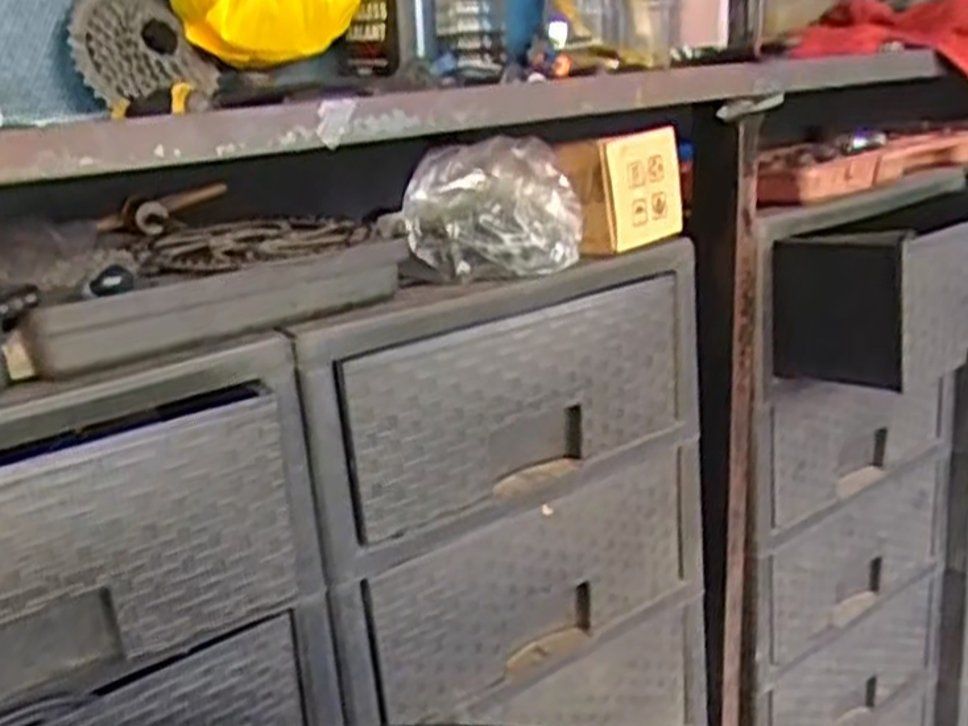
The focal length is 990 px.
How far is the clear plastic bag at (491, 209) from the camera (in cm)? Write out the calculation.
Edges: (401, 213), (583, 213)
Actual span ≈ 12.8 cm
Span in pixels = 583 − 401 = 182 px
Depth = focal length × actual span / span in pixels = 990 × 12.8 / 182 = 69.6 cm
